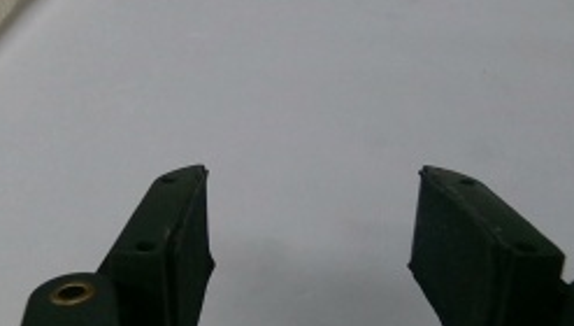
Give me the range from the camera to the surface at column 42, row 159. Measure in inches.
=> 7.4 in
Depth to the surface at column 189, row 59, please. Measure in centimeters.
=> 21.8 cm
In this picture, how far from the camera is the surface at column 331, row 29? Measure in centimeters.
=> 22.0 cm
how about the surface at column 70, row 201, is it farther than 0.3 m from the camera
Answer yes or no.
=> no
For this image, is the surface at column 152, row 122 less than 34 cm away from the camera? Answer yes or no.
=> yes
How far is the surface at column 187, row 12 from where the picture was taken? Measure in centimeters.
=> 24.6 cm
